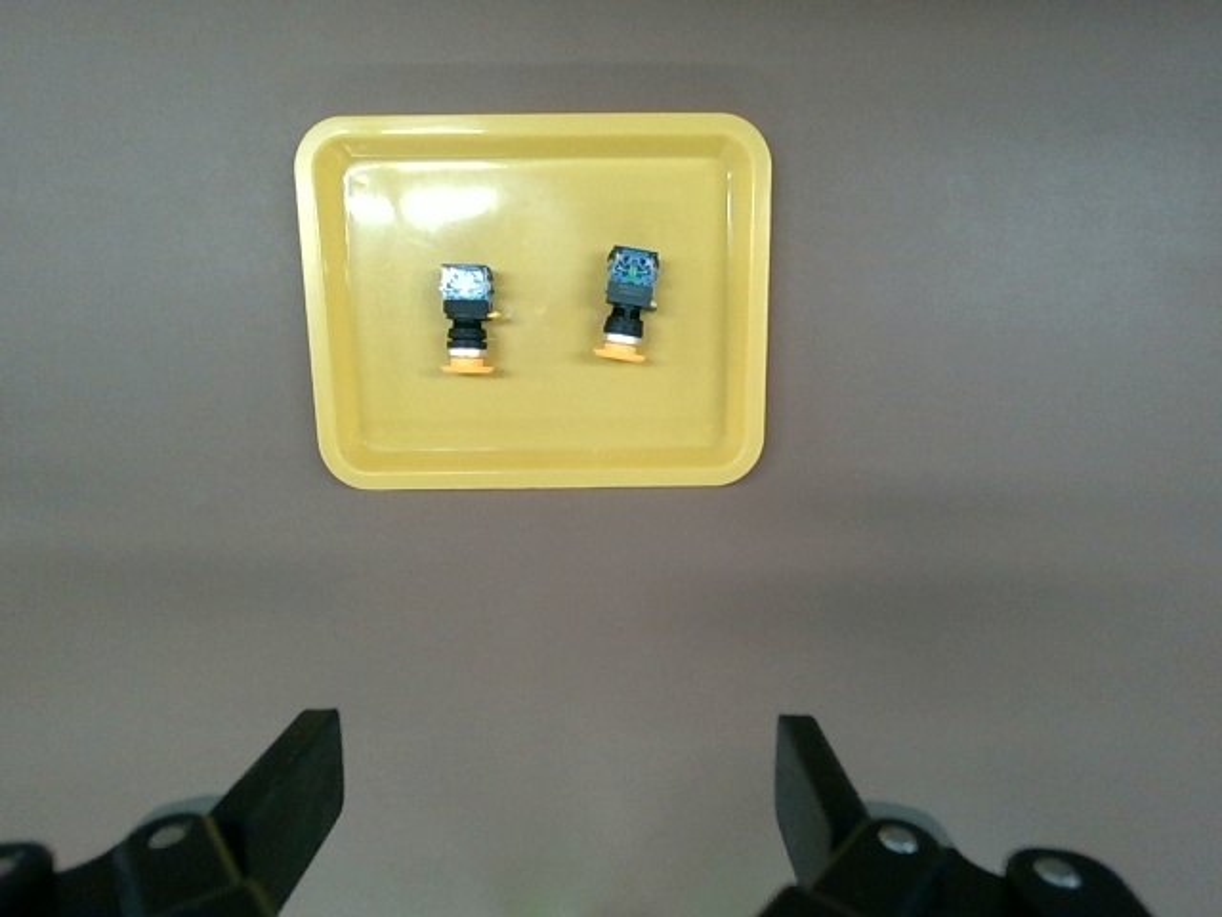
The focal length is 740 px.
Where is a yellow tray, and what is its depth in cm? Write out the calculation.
Location: (527, 195)
Edges: (305, 303), (765, 298)
Span in pixels = √((765 - 305)² + (303 - 298)²) = 460 px
Real span ≈ 33.6 cm
Depth = focal length × real span / span in pixels = 740 × 33.6 / 460 = 54.1 cm
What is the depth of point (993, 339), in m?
0.568
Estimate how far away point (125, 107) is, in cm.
53.1
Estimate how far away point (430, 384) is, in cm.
57.4
